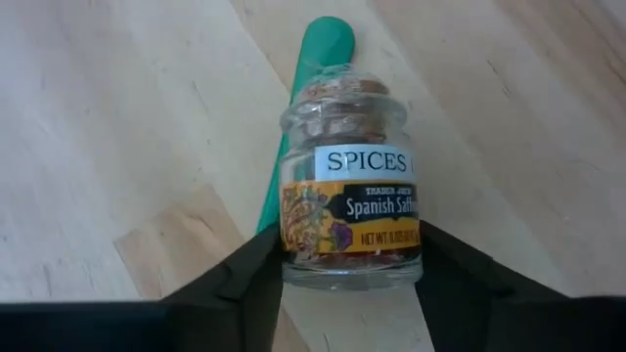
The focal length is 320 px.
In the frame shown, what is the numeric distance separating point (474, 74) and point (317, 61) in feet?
0.201

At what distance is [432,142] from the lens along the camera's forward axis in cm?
12.0

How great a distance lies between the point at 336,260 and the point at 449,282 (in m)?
0.027

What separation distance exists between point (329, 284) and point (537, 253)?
0.275ft

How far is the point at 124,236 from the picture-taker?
0.119m

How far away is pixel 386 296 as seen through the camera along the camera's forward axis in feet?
0.372

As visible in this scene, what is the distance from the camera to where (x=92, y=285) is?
0.117m

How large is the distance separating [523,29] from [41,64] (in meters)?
0.196

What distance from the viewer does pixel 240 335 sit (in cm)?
6.2

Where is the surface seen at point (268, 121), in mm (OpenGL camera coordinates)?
(-18, 22, -123)

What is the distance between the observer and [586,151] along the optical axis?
0.117 meters

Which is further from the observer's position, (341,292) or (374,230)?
(341,292)

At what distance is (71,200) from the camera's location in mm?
122

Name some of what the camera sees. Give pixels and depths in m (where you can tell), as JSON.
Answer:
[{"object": "small glass spice jar", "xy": [351, 209]}, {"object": "spoon", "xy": [328, 44], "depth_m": 0.122}]

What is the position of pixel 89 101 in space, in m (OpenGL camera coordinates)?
(-0.091, 0.031, -0.126)

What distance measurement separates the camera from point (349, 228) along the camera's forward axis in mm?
78

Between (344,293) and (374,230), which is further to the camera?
(344,293)
